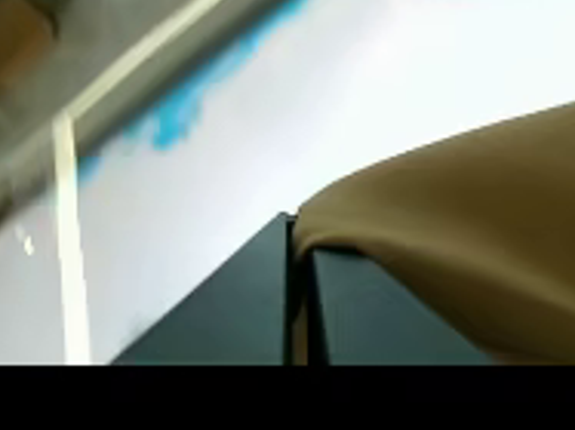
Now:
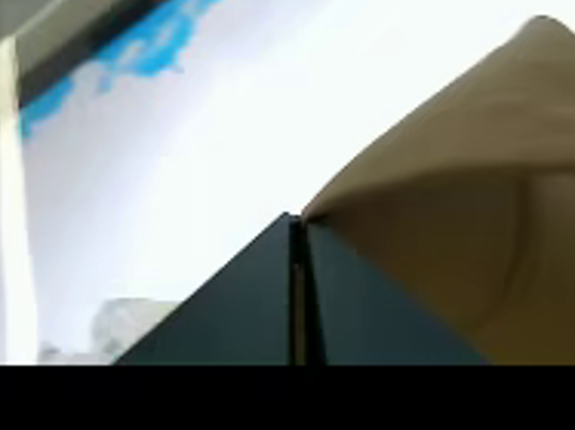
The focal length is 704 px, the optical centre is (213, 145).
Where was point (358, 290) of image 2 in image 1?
on the gripper
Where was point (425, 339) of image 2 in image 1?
on the gripper
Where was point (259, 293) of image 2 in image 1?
on the gripper
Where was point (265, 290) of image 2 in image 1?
on the gripper
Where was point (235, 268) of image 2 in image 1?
on the gripper
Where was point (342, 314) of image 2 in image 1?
on the gripper
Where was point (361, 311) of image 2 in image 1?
on the gripper
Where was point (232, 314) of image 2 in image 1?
on the gripper
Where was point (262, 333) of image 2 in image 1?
on the gripper
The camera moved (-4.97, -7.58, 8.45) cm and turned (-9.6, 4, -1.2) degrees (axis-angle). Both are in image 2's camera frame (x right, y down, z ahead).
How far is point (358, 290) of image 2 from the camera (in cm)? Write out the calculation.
Match in image 1: it moves with the camera, so can't triangulate
Estimated depth: about 12.2 cm
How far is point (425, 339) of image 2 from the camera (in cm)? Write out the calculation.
Match in image 1: it moves with the camera, so can't triangulate
Estimated depth: about 10.5 cm
